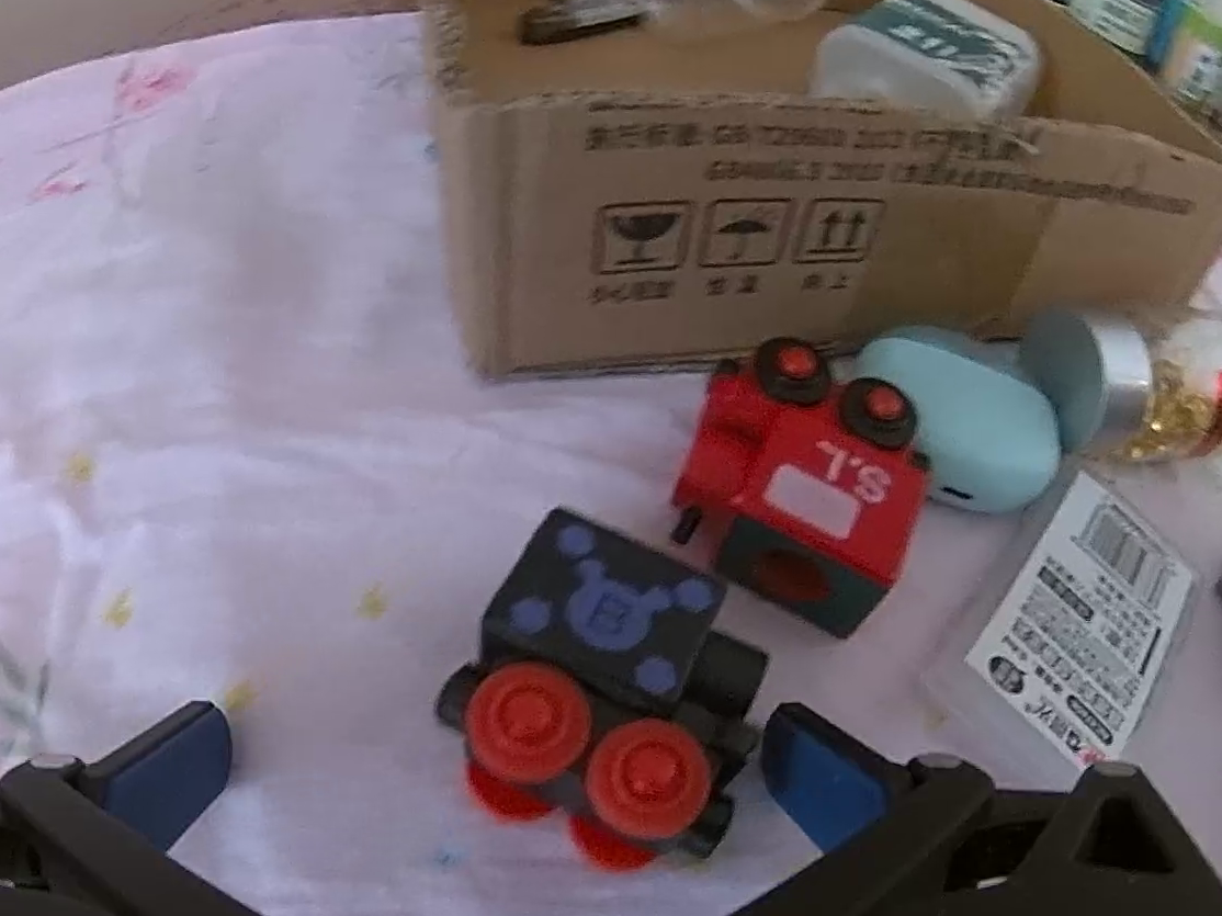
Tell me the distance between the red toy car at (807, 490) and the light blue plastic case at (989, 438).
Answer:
~61 mm
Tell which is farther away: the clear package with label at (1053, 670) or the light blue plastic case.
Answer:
The light blue plastic case is more distant.
